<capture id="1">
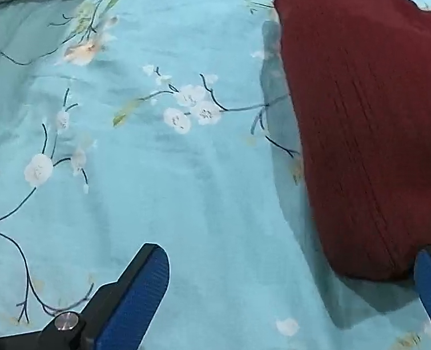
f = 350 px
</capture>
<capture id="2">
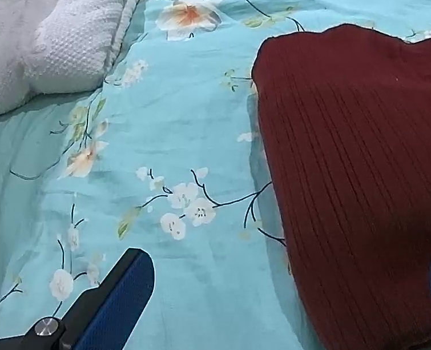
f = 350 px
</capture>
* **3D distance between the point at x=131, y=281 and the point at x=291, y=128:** 14.4 cm
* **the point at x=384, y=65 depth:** 24.2 cm
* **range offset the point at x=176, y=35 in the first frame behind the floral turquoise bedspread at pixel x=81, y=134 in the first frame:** 5.6 cm
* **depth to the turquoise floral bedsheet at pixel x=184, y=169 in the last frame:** 30.4 cm
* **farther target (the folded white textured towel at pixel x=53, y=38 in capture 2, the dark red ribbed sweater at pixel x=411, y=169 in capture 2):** The folded white textured towel
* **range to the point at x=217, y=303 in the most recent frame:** 22.5 cm
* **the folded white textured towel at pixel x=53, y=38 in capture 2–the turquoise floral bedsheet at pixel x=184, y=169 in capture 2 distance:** 26.6 cm
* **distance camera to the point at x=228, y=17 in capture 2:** 43.2 cm
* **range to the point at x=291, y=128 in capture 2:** 21.4 cm
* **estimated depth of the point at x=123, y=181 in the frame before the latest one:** 23.3 cm
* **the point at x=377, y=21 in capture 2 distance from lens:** 35.9 cm
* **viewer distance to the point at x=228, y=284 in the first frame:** 19.2 cm
